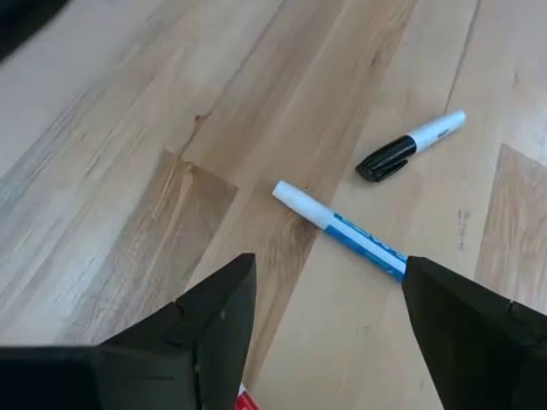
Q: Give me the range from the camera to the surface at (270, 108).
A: Roughly 20.4cm.
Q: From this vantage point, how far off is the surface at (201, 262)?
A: Roughly 16.8cm.
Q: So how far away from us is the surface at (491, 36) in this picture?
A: Roughly 27.0cm.
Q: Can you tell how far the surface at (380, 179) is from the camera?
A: Roughly 19.8cm.
